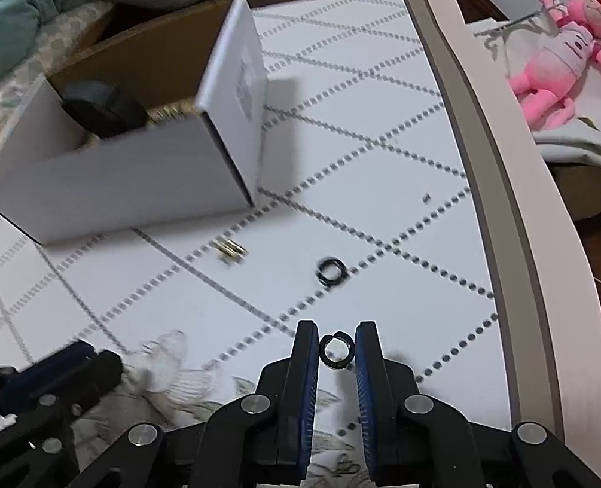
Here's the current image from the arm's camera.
Looking through the camera, the surface at column 440, row 23 is about 25.8cm away.
Along the camera's viewing axis, the surface at column 344, row 145 is 20.7cm out.
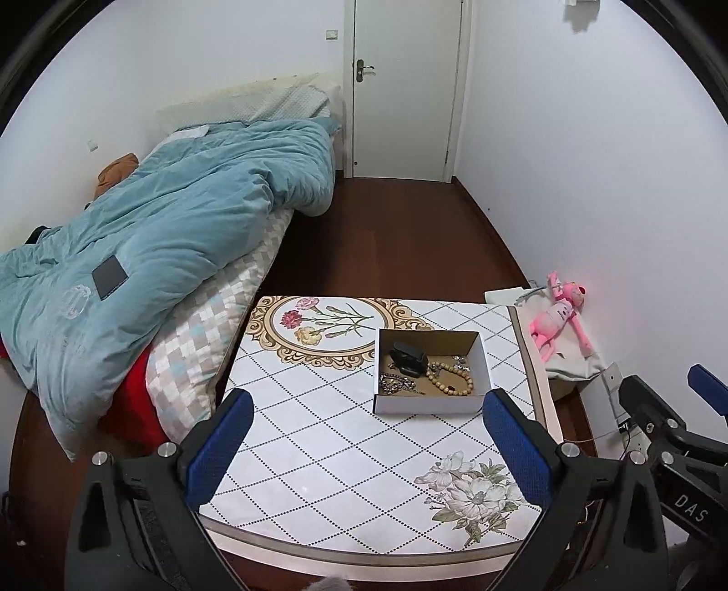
Looking through the camera, the surface at column 342, row 136 is about 190.4cm away.
Along the camera's viewing axis, the surface at column 179, row 449 is 6.4cm out.
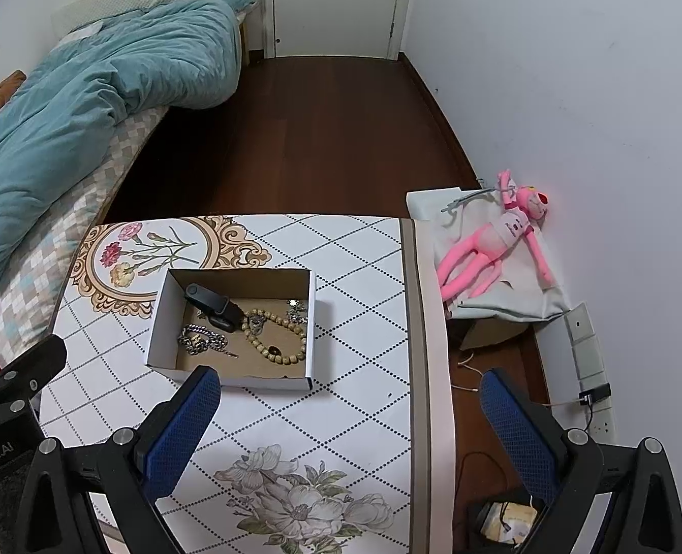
Looking through the camera, the surface at column 549, row 135 is about 63.3cm away.
Along the camera's viewing axis, the surface at column 557, row 334 is 67.0cm out.
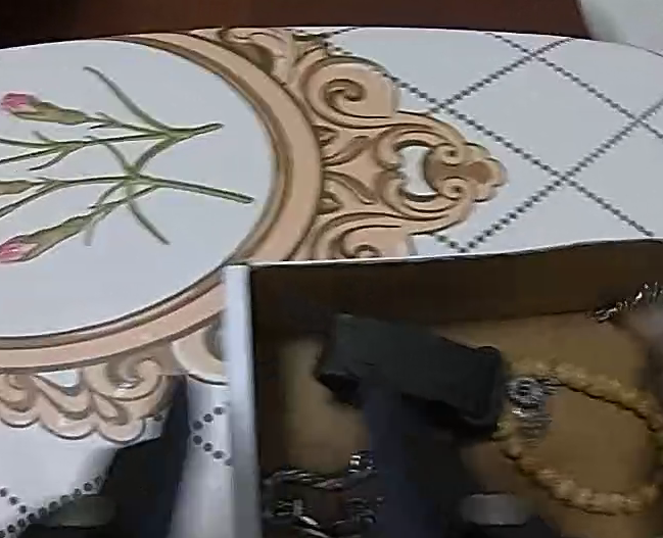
Looking through the camera, the surface at column 288, row 487 is about 20.3cm away.
Along the camera's viewing axis, the surface at column 186, row 188 is 24.0cm out.
